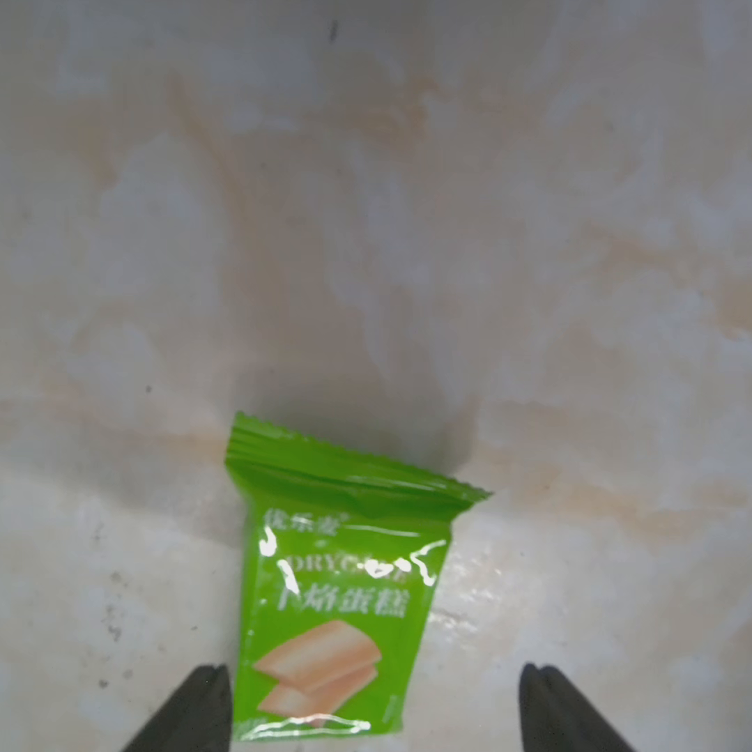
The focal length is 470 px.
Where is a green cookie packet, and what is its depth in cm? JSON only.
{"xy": [348, 530], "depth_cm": 9.8}
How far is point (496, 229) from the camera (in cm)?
9.1
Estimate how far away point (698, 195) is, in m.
0.091
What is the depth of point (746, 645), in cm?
13.7
